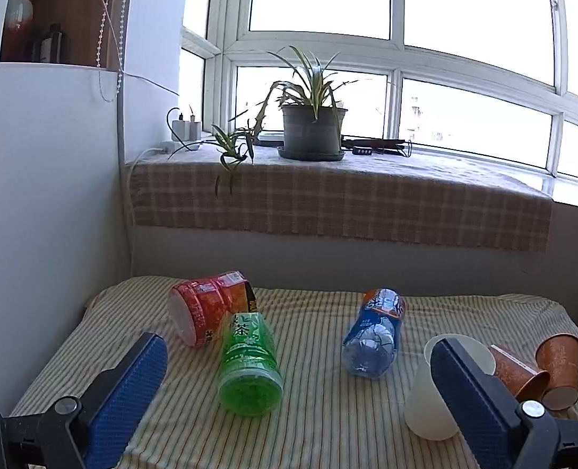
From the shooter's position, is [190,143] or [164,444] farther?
[190,143]

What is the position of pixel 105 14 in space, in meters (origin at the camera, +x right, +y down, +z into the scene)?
(-0.342, -0.415, 0.434)

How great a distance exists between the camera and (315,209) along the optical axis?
593 millimetres

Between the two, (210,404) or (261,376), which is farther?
(210,404)

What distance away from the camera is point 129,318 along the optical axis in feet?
1.409

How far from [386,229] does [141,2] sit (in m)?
0.693

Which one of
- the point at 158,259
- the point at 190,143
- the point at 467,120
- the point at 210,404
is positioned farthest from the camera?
the point at 467,120

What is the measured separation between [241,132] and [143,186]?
22.8 cm

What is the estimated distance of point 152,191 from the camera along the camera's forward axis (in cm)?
60.1

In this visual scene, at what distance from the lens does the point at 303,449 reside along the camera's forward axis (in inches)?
10.10

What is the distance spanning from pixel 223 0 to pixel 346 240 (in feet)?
3.603

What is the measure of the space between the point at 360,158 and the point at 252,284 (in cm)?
38.5

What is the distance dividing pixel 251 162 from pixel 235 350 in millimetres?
366

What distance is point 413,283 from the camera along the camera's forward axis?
0.622 m

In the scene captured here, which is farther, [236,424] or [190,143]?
[190,143]

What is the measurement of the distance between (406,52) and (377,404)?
126.9 cm

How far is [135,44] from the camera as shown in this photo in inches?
21.03

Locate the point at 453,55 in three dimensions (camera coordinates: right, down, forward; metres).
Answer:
(0.687, -0.766, 1.106)

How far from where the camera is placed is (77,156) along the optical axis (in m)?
0.449

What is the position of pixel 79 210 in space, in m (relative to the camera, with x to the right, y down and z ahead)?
(-0.355, -0.044, 0.471)

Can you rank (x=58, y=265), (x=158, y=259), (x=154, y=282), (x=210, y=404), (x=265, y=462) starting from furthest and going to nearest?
(x=158, y=259) → (x=154, y=282) → (x=58, y=265) → (x=210, y=404) → (x=265, y=462)

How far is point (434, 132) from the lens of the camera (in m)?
1.234

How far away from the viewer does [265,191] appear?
59.0 centimetres
